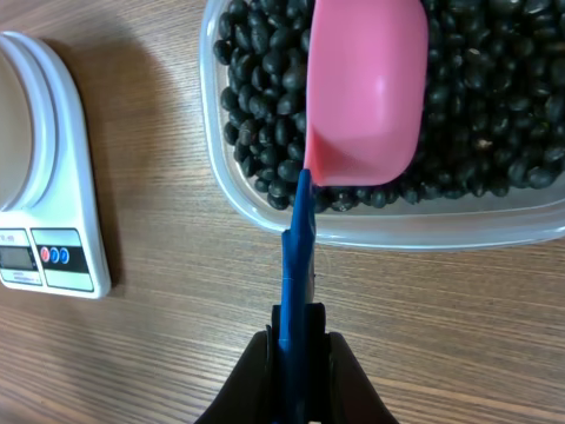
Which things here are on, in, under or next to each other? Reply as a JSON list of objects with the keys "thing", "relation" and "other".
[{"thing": "black bean-like pieces", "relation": "in", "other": "pale container"}, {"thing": "pale container", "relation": "on", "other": "wooden surface"}, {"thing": "white scale", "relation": "next to", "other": "pale container"}, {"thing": "round pale item", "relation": "on", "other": "white scale"}]

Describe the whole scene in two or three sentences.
A pale container full of small, shiny black pieces that look like beans sits on a wooden surface, with a pink scoop over them. A black and blue gripper reaches in from the bottom edge, lined up with the scoop's handle end. On the left is a white digital scale with a round, pale item on top.

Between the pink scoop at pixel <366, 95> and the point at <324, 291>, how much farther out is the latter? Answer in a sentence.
The depth of the point at <324, 291> exceeds that of the pink scoop at pixel <366, 95> by 11.6 centimetres.

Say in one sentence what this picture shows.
It shows a gripper and a pink scoop at a container of black bean-like pieces, with a white digital scale nearby on a wooden surface.

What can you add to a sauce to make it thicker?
Cornstarch mixed with cold water

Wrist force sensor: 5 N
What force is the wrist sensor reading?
5 N

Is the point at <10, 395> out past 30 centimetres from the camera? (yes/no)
yes

